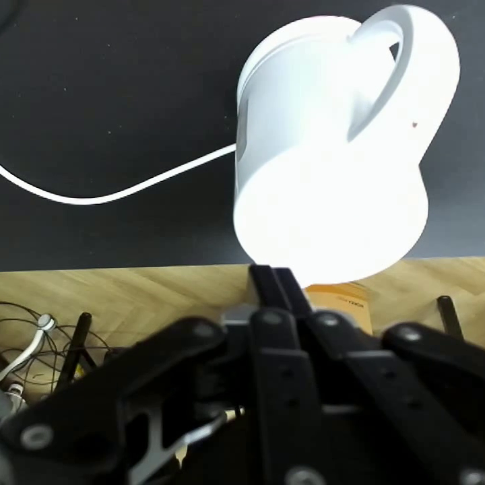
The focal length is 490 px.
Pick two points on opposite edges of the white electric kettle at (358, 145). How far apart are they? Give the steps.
True size ≈ 12.7 cm
Endpoints: (236, 143), (428, 147)
Size in pixels = √((428 - 236)² + (147 - 143)²) = 192 px
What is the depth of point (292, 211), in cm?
32.0
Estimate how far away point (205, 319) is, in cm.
12.4
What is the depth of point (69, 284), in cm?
203.7
